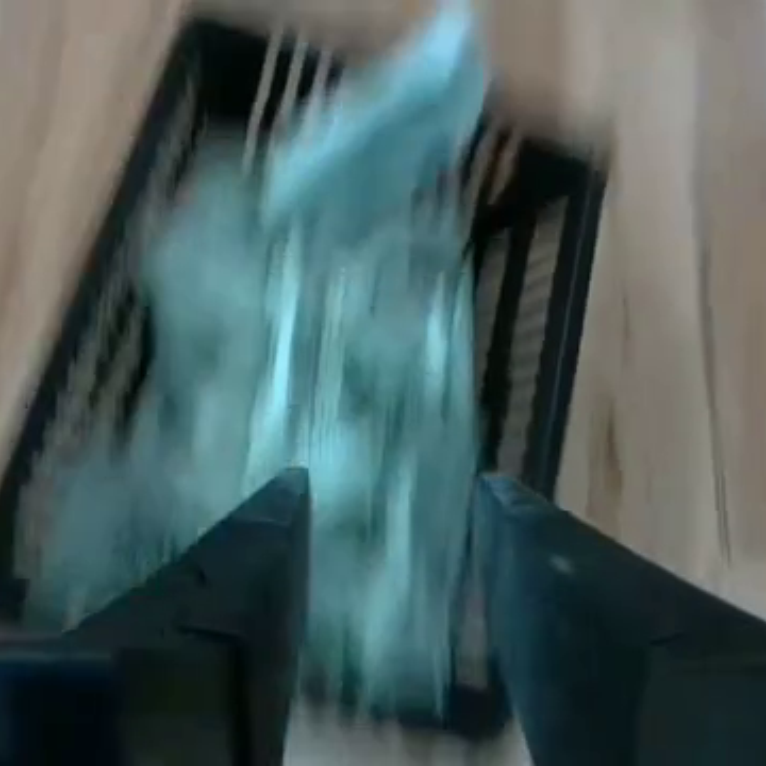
In gripper coordinates, how is the black gridded tray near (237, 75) offset from the fingertips?
Answer:
38 millimetres to the left; 71 millimetres up; 103 millimetres forward
